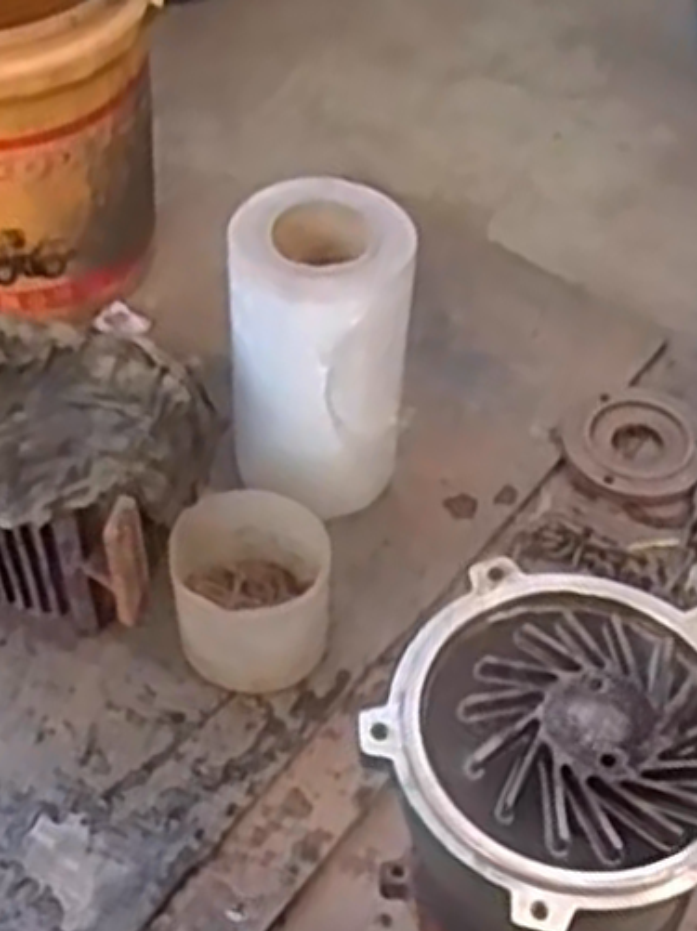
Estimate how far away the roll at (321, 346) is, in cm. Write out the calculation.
Opposite edges: (321, 175), (321, 519)
True span ≈ 27.7 cm
Span in pixels = 519 - 175 = 344 px
Focal length ≈ 1350 px
Depth = focal length * true span / span in pixels = 1350 * 27.7 / 344 = 108.7 cm
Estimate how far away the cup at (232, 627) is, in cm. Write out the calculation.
Opposite edges: (254, 489), (254, 695)
True span ≈ 16.1 cm
Span in pixels = 695 - 489 = 206 px
Depth = focal length * true span / span in pixels = 1350 * 16.1 / 206 = 105.5 cm
